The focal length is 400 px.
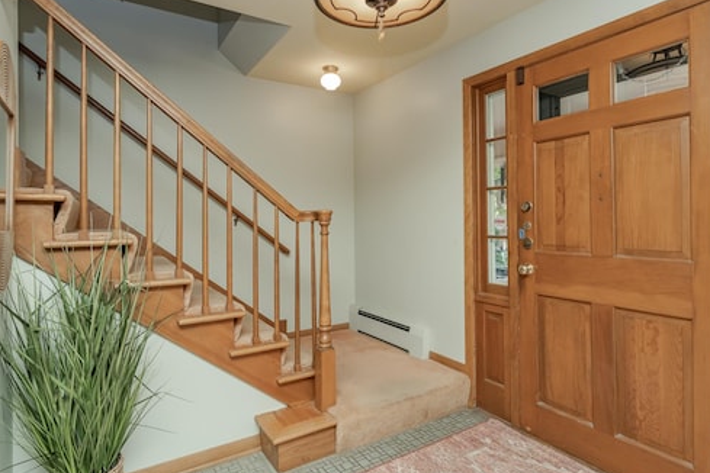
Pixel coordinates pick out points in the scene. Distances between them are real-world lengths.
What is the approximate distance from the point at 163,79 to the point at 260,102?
0.78 meters

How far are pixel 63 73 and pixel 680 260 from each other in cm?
378

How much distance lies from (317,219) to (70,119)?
1.98 meters

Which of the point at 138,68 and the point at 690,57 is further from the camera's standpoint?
the point at 138,68

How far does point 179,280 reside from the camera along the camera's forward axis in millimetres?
1970

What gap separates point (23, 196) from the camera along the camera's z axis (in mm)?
1646

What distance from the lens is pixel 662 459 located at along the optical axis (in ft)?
5.89

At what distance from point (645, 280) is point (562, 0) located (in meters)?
1.50

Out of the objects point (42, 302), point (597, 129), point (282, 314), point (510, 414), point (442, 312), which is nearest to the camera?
point (42, 302)

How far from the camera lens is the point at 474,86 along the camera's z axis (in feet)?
8.54

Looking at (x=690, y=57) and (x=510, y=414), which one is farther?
(x=510, y=414)

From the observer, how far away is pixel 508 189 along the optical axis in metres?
2.41

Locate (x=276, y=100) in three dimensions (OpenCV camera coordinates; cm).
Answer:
(-71, -123, 357)

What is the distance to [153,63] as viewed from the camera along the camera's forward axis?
3.05 meters

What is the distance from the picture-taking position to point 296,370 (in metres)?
2.33

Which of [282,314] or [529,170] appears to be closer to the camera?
[529,170]

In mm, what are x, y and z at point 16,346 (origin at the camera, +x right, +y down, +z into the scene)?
(-1290, 415, 1555)

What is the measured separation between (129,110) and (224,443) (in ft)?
7.91

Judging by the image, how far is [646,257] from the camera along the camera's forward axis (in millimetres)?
1830

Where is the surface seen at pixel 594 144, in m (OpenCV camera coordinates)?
(1.19, -0.46, 1.97)

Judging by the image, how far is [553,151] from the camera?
7.10ft

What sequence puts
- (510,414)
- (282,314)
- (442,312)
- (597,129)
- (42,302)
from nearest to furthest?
(42,302) < (597,129) < (510,414) < (442,312) < (282,314)

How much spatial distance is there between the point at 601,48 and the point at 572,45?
0.49 ft
